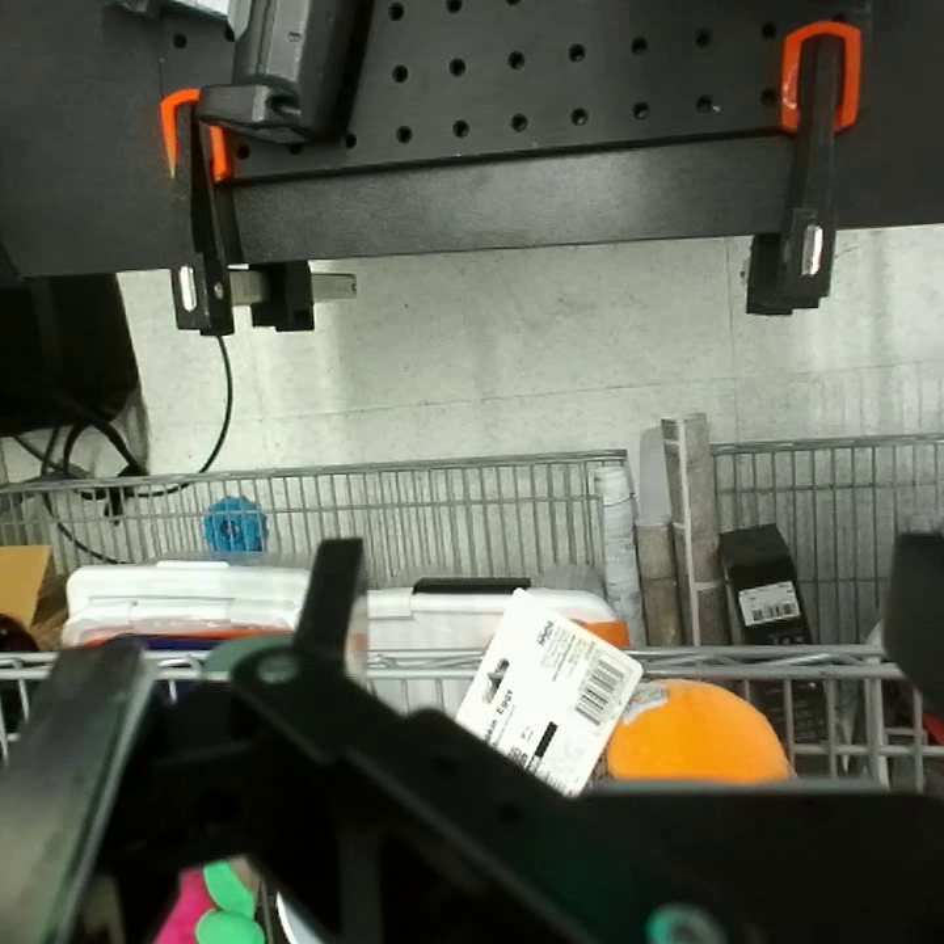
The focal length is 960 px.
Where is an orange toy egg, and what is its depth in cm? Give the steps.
Location: (706, 736)
Edges: (616, 728), (776, 734)
Apparent span = sqrt((776 - 616)^2 + (734 - 728)^2) = 160 px
Real span: about 7.4 cm
Distance = focal length * real span / apparent span = 960 * 7.4 / 160 = 44.4 cm
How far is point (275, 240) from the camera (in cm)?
45.3
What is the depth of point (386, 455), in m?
1.254
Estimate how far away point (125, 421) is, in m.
1.300
